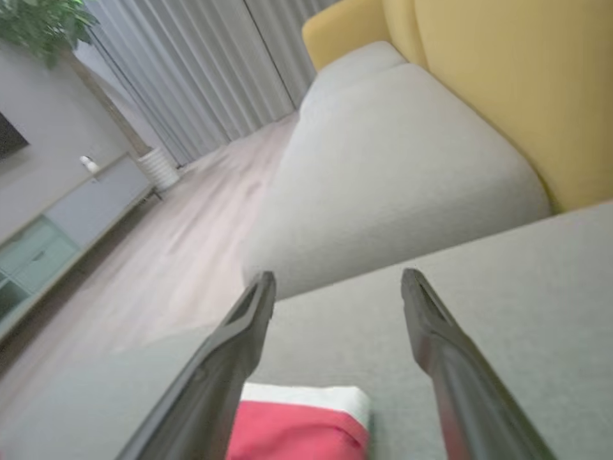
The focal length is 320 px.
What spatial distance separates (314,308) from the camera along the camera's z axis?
364 mm

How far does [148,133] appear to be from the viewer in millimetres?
3804

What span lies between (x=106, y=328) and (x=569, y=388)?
175.3 cm

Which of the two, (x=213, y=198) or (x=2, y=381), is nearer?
(x=2, y=381)

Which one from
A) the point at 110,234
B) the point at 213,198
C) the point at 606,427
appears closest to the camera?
the point at 606,427

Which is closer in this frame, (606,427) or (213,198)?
(606,427)

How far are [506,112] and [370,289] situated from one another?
0.474 meters

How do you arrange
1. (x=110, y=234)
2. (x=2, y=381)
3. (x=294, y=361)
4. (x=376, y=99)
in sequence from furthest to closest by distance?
(x=110, y=234)
(x=2, y=381)
(x=376, y=99)
(x=294, y=361)

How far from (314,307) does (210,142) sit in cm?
395.0

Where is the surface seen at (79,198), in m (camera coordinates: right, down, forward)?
(-1.612, -0.221, 2.371)

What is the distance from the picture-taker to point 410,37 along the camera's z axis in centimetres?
135.5

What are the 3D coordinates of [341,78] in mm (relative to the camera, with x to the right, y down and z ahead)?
(182, -764, 1646)

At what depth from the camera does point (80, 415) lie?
40.9 cm

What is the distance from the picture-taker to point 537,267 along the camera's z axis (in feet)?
0.872

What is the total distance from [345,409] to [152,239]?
2328 mm

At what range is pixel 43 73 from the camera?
2870 millimetres

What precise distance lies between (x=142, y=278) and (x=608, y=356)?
1.948 meters

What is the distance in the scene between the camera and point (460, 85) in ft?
2.796

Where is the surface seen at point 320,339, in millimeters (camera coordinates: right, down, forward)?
(14, 112, 314)

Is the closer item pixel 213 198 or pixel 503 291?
pixel 503 291

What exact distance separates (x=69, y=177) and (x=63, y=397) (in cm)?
288.5

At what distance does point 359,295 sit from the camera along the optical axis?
34.7 cm

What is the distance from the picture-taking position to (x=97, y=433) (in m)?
0.360
